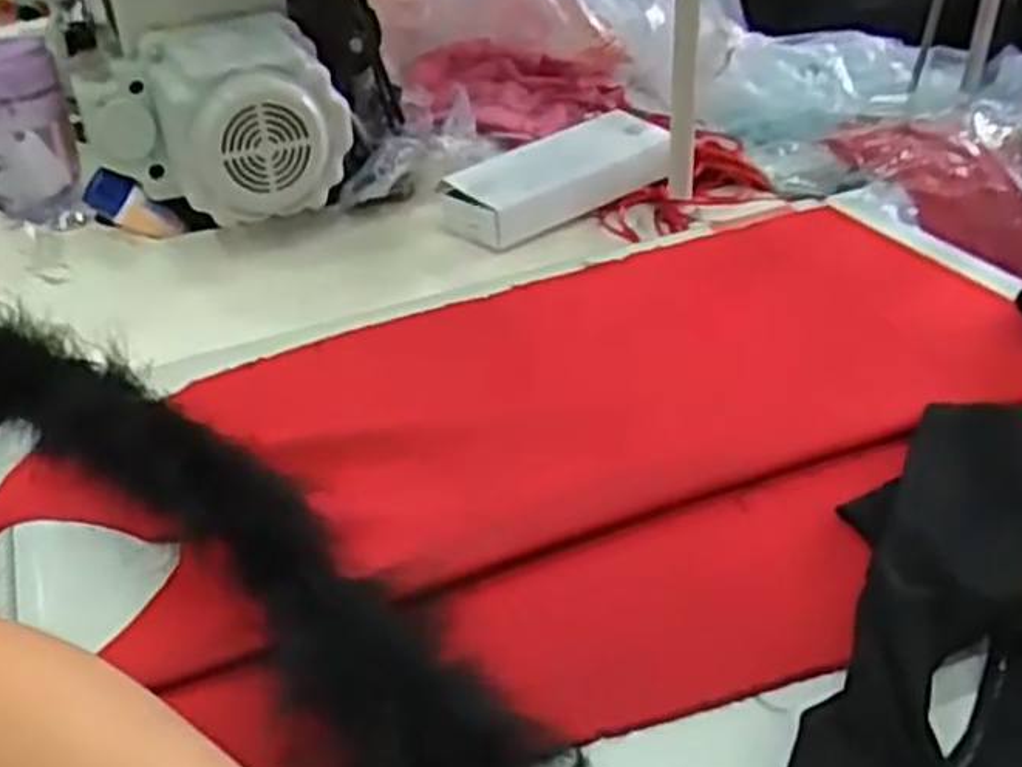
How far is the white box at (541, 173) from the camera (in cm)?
73.6
